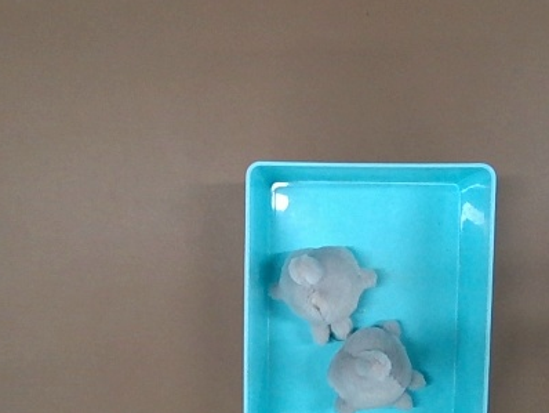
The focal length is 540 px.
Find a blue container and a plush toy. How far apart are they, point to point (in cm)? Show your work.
Blue container: at (415, 223), depth ≈ 62.1 cm
Plush toy: at (322, 285), depth ≈ 55.3 cm
Offset in the image plane ≈ 13.0 cm
Depth offset = 62.1 - 55.3 = 6.8 cm
Total distance = √(offset in the image plane² + depth offset²) = √(13.0² + 6.8²) = 14.7 cm
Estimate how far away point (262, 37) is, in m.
0.617
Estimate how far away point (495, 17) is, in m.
0.604
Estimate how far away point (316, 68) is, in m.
0.616
